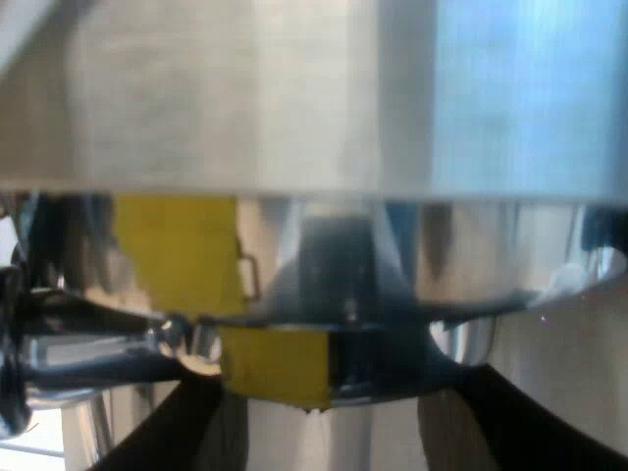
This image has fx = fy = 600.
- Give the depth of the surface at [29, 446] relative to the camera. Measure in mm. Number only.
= 348
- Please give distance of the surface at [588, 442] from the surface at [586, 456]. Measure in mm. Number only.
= 4
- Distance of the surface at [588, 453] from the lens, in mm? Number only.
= 72
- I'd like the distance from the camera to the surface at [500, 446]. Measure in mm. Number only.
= 80
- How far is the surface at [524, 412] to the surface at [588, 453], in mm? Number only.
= 13
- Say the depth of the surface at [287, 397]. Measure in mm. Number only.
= 81
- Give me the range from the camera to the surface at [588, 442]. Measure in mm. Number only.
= 75
